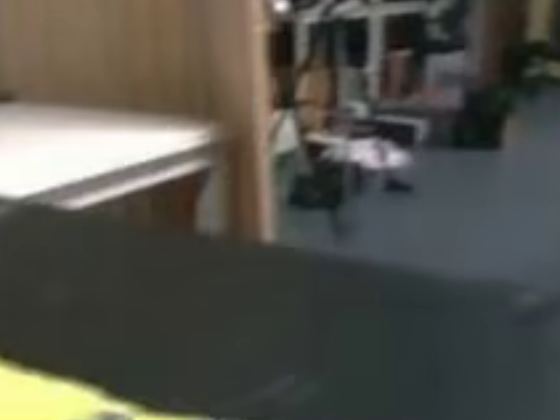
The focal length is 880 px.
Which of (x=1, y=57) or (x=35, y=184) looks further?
(x=1, y=57)

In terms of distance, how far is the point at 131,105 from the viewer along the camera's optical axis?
6.062 ft

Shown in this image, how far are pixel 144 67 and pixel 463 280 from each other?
1.26 metres

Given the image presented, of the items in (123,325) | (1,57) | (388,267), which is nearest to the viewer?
(123,325)

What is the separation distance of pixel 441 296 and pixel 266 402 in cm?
20.9

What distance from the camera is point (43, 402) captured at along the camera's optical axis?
41.9 centimetres

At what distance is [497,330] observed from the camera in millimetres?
584

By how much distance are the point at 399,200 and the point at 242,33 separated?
2957 mm

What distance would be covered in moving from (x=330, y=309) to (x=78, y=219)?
345 mm

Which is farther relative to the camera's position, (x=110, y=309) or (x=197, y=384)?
(x=110, y=309)

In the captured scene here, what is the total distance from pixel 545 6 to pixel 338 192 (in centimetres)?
394.0

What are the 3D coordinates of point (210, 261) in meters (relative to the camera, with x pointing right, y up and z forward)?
(-0.059, -0.044, 0.732)

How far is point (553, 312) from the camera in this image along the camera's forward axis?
618 mm

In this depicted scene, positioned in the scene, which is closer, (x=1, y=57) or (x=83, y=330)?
(x=83, y=330)

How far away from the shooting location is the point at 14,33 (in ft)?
6.22

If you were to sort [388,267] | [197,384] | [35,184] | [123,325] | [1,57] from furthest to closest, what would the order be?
[1,57]
[35,184]
[388,267]
[123,325]
[197,384]

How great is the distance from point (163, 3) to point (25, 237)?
1058 millimetres

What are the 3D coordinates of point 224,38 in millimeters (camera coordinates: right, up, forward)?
(-96, 279, 1497)

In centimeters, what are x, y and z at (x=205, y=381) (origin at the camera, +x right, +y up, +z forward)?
(-4.5, -10.3, 51.5)

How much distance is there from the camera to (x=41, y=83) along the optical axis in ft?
6.24

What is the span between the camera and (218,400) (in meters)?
0.49

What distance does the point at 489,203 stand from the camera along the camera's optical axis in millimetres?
4180

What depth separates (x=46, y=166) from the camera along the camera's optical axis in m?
1.18
